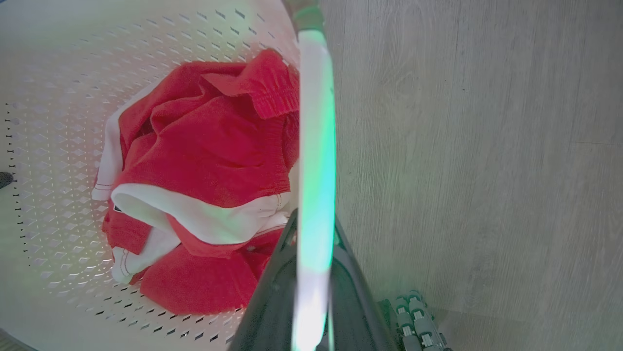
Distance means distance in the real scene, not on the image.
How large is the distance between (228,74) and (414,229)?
396 millimetres

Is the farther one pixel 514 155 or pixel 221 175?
pixel 514 155

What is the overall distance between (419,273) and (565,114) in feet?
1.18

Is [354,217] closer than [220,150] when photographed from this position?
No

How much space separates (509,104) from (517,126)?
0.124 ft

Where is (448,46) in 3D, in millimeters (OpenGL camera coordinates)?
(237, 220, -403)

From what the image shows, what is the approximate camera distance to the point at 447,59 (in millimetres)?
405

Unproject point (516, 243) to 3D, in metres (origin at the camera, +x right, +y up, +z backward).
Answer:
(0.356, -0.119, -0.402)

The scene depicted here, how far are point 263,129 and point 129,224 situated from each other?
13.1 cm

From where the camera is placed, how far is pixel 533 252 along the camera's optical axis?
39.8 centimetres

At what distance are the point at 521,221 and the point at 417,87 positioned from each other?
0.29 metres

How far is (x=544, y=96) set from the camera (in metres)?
0.38

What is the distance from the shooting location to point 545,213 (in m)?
0.39

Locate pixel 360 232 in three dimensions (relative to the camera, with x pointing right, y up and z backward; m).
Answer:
(0.095, -0.110, -0.449)

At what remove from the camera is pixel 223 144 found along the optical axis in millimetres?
166

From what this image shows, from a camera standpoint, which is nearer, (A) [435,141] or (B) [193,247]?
(B) [193,247]

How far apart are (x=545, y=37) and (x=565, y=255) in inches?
14.47

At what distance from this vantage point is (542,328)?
0.40 m

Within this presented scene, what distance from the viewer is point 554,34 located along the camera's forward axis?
369mm

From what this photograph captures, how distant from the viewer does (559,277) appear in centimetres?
39.1

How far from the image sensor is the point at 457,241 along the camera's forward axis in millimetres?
417
